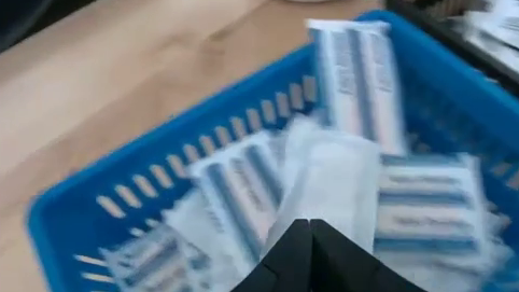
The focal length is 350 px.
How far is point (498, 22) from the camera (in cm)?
17.9
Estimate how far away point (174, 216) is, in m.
0.14
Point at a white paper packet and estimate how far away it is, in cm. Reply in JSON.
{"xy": [354, 54], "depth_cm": 14.4}
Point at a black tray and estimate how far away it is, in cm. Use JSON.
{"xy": [429, 0], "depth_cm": 19.1}
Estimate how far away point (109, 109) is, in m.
0.21
